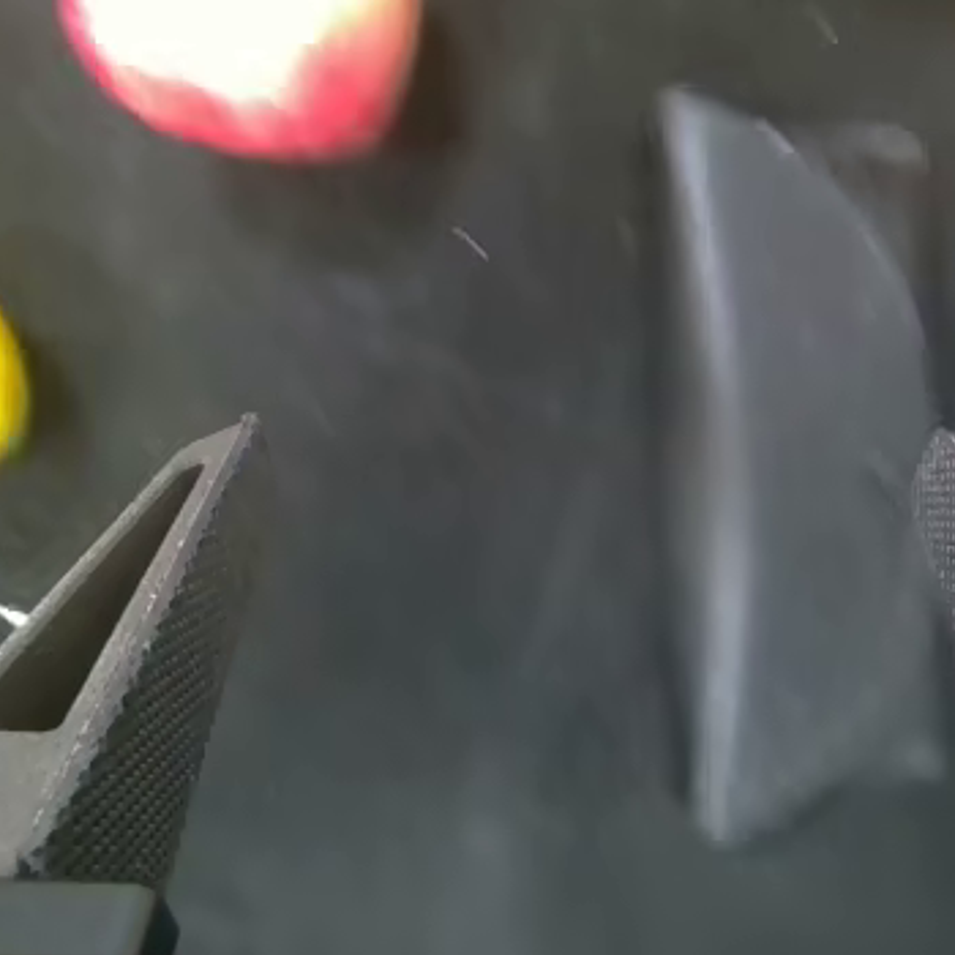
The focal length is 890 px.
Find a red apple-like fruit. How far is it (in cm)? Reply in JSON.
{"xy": [263, 77], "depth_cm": 18.2}
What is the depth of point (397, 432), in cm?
24.2
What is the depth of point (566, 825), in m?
0.249
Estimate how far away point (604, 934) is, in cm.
25.4
